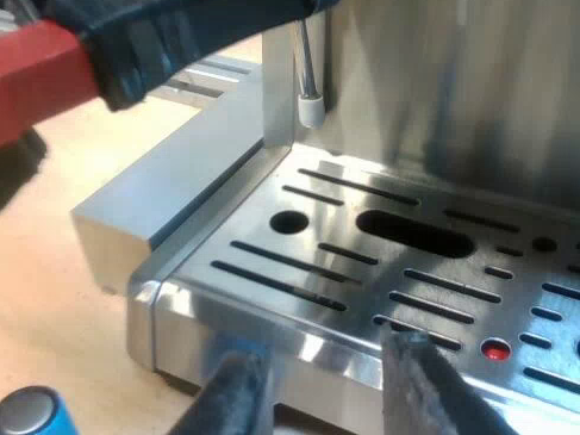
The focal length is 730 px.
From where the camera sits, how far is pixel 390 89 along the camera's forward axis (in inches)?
13.72

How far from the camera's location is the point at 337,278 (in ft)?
1.019

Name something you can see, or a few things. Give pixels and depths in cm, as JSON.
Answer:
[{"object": "tray", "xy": [423, 271], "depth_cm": 30.7}, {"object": "handle", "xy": [161, 14], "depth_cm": 21.7}]

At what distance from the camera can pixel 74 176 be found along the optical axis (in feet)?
1.603

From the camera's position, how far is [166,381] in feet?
1.125

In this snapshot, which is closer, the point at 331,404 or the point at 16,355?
the point at 331,404

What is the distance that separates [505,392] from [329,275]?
0.296 feet

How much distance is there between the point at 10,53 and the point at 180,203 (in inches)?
7.08

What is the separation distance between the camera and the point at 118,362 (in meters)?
0.355

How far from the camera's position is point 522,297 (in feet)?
0.953

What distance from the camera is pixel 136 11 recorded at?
210 millimetres

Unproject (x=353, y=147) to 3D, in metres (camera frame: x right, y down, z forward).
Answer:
(0.033, -0.036, 0.377)

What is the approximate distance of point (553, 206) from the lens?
13.16 inches

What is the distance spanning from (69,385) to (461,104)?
0.225 metres

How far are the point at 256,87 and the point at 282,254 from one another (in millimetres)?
171

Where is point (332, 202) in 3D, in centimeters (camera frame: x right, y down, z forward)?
(2.1, -0.8, 35.4)

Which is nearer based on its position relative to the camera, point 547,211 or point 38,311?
point 547,211

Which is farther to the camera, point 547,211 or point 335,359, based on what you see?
point 547,211
